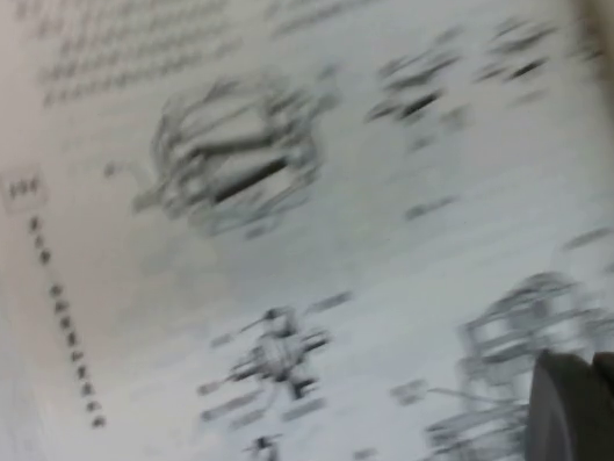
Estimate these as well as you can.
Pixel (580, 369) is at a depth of 10.3 cm.
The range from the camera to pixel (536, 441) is 10.9 cm.
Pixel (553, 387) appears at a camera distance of 10.0 cm.
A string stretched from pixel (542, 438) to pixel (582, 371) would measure 1.2 cm.
